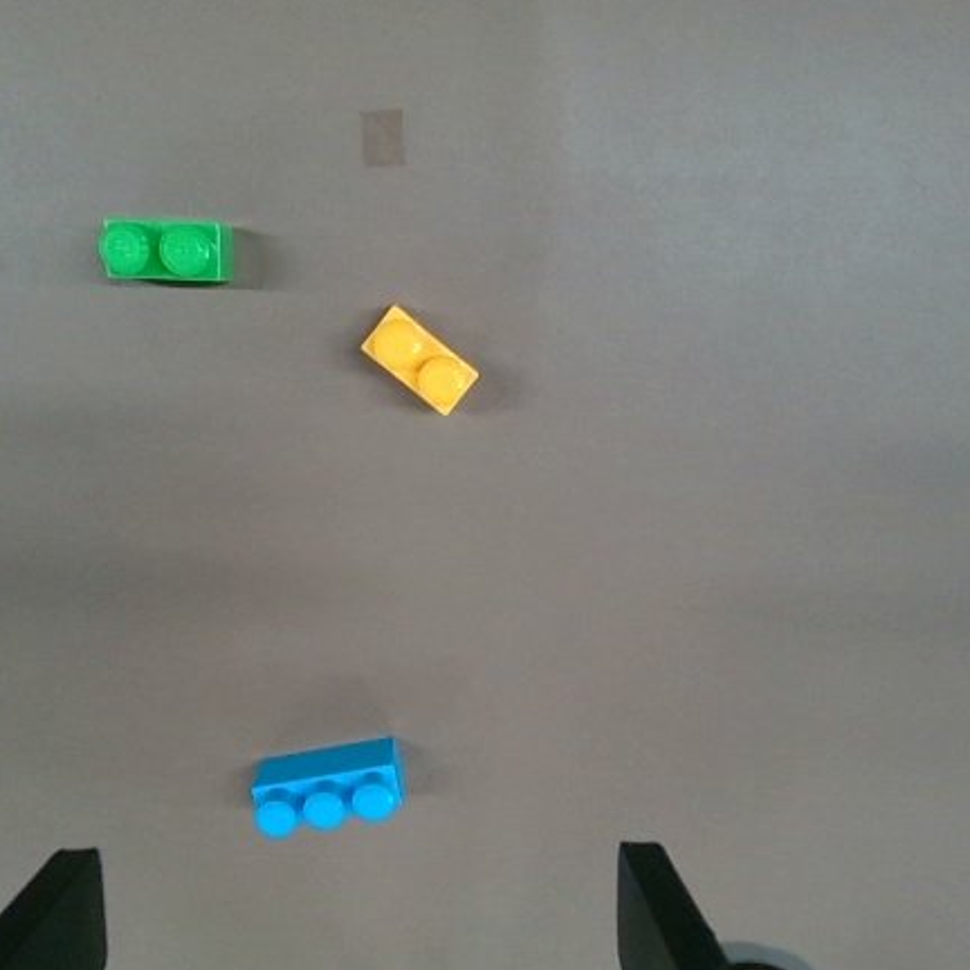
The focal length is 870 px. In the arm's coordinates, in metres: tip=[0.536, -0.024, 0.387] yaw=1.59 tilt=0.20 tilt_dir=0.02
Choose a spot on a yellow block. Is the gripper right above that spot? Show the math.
Yellow block: at (418, 362)
Where the gripper would land: (402, 452)
Offset right in the image ≈ 0.011 m
Offset up in the image ≈ 0.059 m
Image right, in the arm's axes = (cos(yaw), sin(yaw)) = (cos(1.59), sin(1.59)) = (-0.019, 1.000)
Image up, in the arm's axes = (-sin(yaw), cos(yaw)) = (-1.000, -0.019)
Move = offset right × image right + offset up × image up = 0.011 × (-0.019, 1.000) + 0.059 × (-1.000, -0.019) = (-0.059, 0.010) m
Goal = tip + move = (0.536, -0.024) + (-0.059, 0.010) = (0.477, -0.014) m
Distance to move = √((-0.059)² + 0.010²) = 0.060 m
Lined up (within 0.02 m)? 0.060 ≥ 0.02, so no
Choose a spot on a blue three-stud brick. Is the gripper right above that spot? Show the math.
Blue three-stud brick: at (328, 787)
Where the gripper would land: (402, 452)
Offset right in the image ≈ -0.051 m
Offset up in the image ≈ -0.204 m
Image right, in the arm's axes = (cos(yaw), sin(yaw)) = (cos(1.59), sin(1.59)) = (-0.019, 1.000)
Image up, in the arm's axes = (-sin(yaw), cos(yaw)) = (-1.000, -0.019)
Move = offset right × image right + offset up × image up = -0.051 × (-0.019, 1.000) + (-0.204) × (-1.000, -0.019) = (0.205, -0.047) m
Goal = tip + move = (0.536, -0.024) + (0.205, -0.047) = (0.741, -0.071) m
Distance to move = √(0.205² + (-0.047)²) = 0.210 m
Lined up (within 0.02 m)? 0.210 ≥ 0.02, so no
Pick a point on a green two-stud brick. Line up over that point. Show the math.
Green two-stud brick: at (167, 250)
Where the gripper would land: (402, 452)
Offset right in the image ≈ -0.122 m
Offset up in the image ≈ 0.122 m
Image right, in the arm's axes = (cos(yaw), sin(yaw)) = (cos(1.59), sin(1.59)) = (-0.019, 1.000)
Image up, in the arm's axes = (-sin(yaw), cos(yaw)) = (-1.000, -0.019)
Move = offset right × image right + offset up × image up = -0.122 × (-0.019, 1.000) + 0.122 × (-1.000, -0.019) = (-0.120, -0.124) m
Goal = tip + move = (0.536, -0.024) + (-0.120, -0.124) = (0.416, -0.148) m
Distance to move = √((-0.120)² + (-0.124)²) = 0.173 m
Already lined up (within 0.02 m)? 0.173 ≥ 0.02, so no
